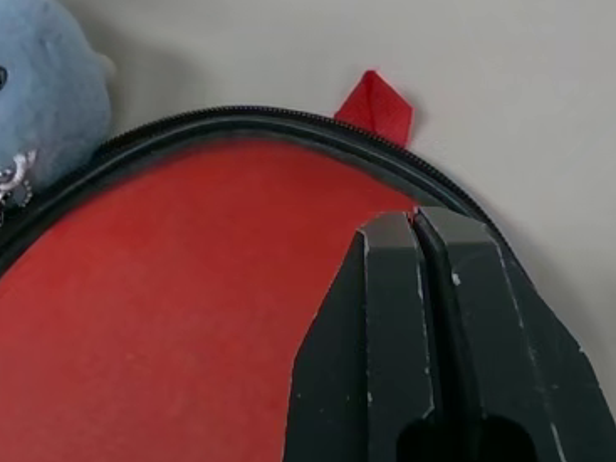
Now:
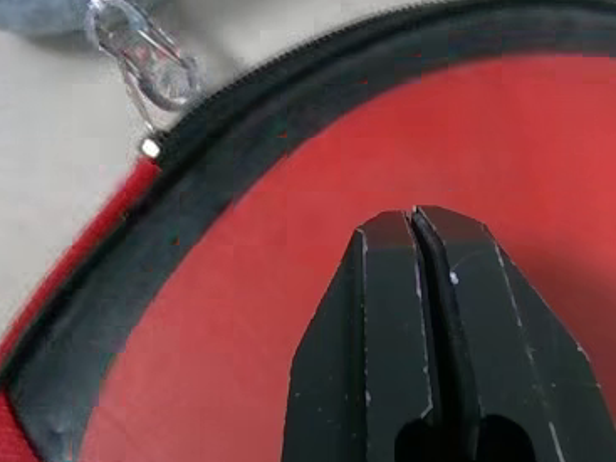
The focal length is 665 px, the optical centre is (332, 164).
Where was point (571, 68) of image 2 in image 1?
[216, 158]
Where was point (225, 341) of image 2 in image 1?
out of view
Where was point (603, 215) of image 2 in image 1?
[237, 255]
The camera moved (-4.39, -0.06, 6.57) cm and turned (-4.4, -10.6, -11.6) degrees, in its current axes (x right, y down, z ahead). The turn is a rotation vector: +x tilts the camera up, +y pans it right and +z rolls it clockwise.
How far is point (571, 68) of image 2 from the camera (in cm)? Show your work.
Match in image 1: (216, 158)
Lens distortion: small
With the camera's turn undone = (216, 158) rotated by (4.4, 10.6, 11.6) degrees = (348, 97)
Disparity in x = 348 - 571 = -223 px
Pixels from centre = 348 - 332 = 16 px
Depth = (focal length * move right - pixels from centre * move ahead) / disparity = (665 * (-4.39) - 16 * 6.57) / (-223) = (-2919.35 - 105.12) / (-223) = -3024.47 / (-223) = 13.6 cm
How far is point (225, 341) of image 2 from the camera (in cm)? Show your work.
Match in image 1: out of view, so can't triangulate
Estimated depth ≈ 11.1 cm
